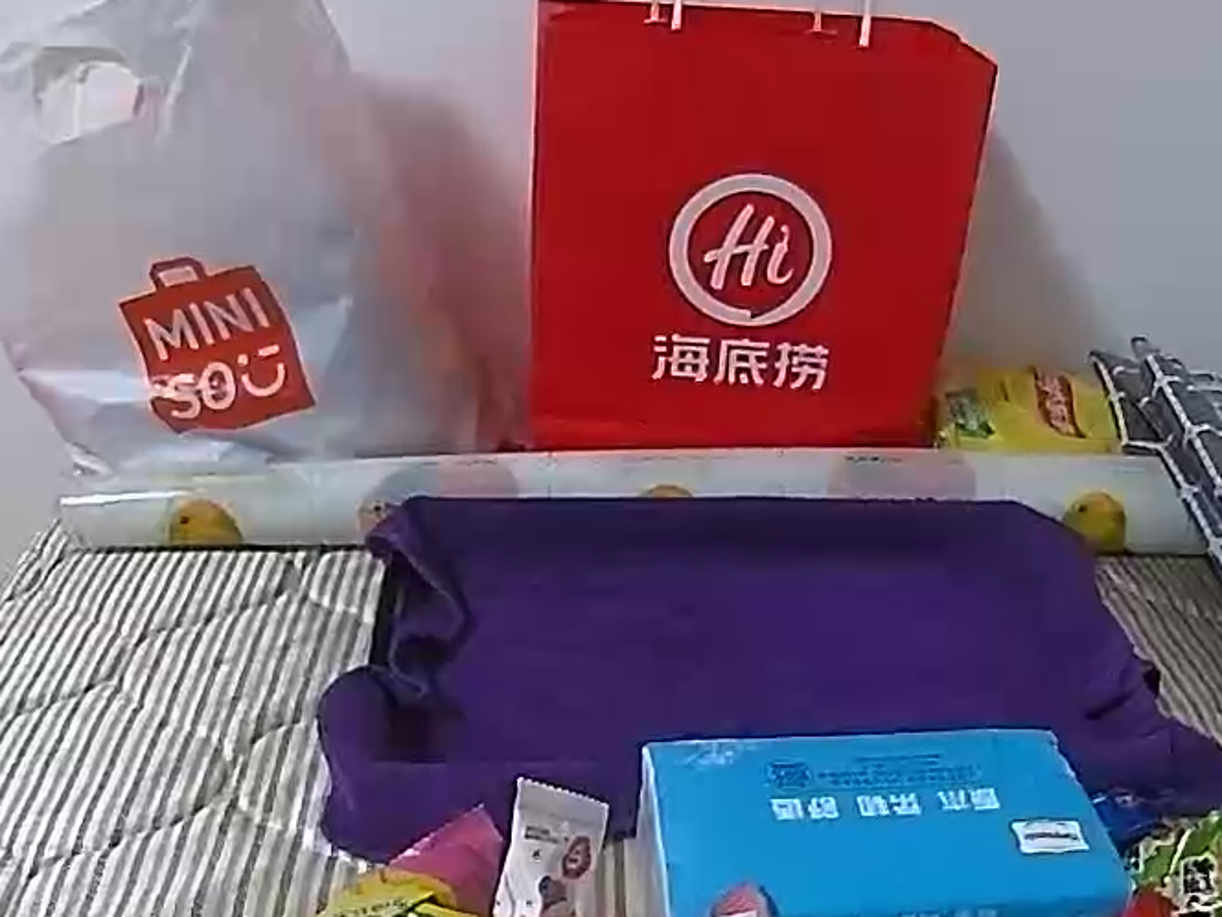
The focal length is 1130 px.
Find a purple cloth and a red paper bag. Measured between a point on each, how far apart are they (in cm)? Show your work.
Purple cloth: at (543, 636), depth ≈ 52.3 cm
Red paper bag: at (748, 203), depth ≈ 55.2 cm
Difference across the image ≈ 24.0 cm
Depth difference = 55.2 − 52.3 = 2.9 cm
Distance = √(difference across the image² + depth difference²) = √(24.0² + 2.9²) = 24.2 cm
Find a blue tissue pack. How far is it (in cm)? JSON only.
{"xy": [911, 851], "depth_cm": 35.4}
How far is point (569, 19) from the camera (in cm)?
48.6
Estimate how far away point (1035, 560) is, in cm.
57.7
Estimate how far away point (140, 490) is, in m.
0.532
